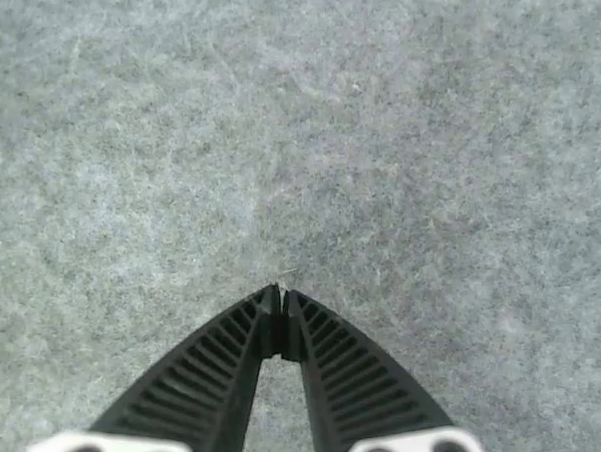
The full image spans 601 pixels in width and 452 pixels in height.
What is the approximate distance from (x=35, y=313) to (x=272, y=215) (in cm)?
9.3

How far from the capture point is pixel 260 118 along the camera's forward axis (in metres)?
0.174

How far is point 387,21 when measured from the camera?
178 millimetres

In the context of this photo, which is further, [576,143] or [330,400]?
[576,143]

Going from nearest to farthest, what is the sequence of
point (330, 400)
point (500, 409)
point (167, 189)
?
point (330, 400), point (500, 409), point (167, 189)

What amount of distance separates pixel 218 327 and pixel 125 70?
0.123 metres

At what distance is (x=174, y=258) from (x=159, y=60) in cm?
7.9

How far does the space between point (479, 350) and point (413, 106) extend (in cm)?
9.1

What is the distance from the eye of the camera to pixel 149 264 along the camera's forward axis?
16.8 centimetres

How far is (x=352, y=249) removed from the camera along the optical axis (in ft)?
0.537

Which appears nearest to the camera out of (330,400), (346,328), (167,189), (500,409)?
(330,400)

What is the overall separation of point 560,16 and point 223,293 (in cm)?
16.7

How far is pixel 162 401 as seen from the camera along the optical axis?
0.279ft

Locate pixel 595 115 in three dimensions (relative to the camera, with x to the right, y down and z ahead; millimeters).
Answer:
(110, -41, 168)

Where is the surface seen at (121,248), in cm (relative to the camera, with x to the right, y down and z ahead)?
(-6.7, 0.9, 16.9)

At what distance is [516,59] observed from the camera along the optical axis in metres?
0.174

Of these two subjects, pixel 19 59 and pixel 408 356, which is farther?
pixel 19 59

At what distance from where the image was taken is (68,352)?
6.40 inches

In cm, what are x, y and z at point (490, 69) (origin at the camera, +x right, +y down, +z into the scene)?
(7.3, -6.0, 17.3)

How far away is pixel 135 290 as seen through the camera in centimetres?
16.6

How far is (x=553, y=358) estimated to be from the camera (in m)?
0.154

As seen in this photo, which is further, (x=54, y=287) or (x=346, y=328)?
(x=54, y=287)

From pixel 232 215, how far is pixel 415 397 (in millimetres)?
102
